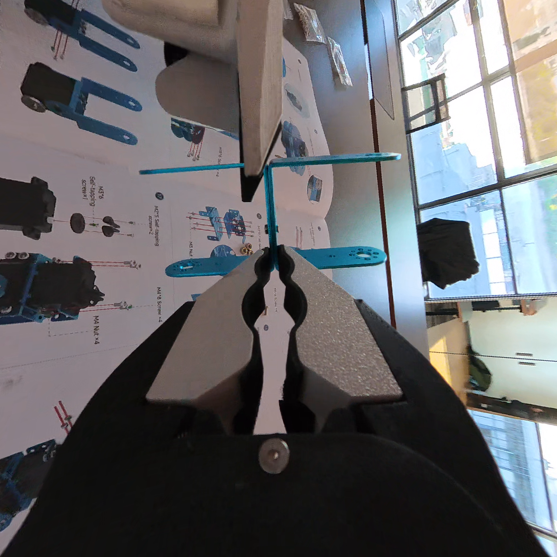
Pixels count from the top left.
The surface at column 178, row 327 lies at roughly 0.08 meters from the camera.
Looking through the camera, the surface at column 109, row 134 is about 0.15 meters away.
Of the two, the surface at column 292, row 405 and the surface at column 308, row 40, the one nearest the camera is the surface at column 292, row 405.
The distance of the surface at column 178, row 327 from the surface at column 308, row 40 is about 0.41 meters.
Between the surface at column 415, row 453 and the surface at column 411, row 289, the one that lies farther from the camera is the surface at column 411, row 289.
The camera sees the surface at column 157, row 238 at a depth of 0.16 meters.
